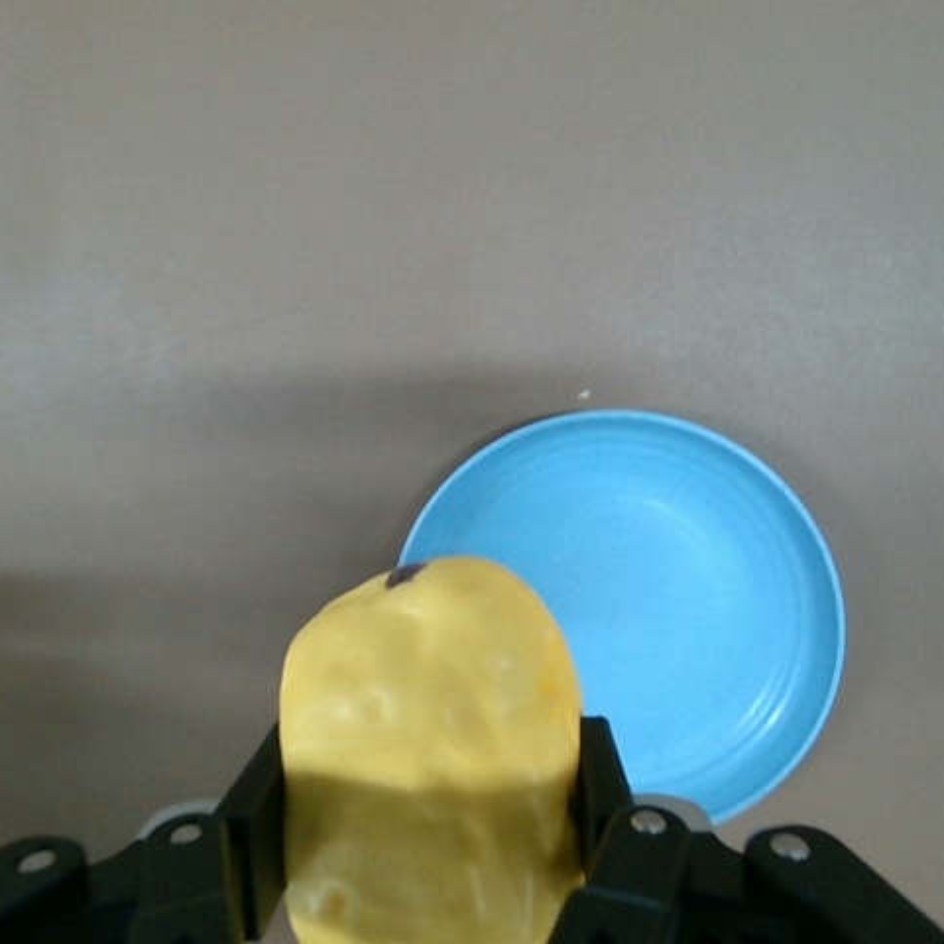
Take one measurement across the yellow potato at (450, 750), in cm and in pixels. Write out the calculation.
Physical size ~ 5.3 cm
Edge pixels: (282, 752), (579, 749)
Size in the image = sqrt((579 - 282)**2 + (752 - 749)**2) = 297 px
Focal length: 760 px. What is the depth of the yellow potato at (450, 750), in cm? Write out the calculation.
Distance = focal length * physical size / size in the image = 760 * 5.3 / 297 = 13.6 cm
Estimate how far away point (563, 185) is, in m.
0.331
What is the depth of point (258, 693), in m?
0.390
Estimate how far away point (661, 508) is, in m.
0.340
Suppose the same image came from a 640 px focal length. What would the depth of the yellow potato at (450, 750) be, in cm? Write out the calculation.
Distance = focal length * physical size / size in the image = 640 * 5.3 / 297 = 11.4 cm
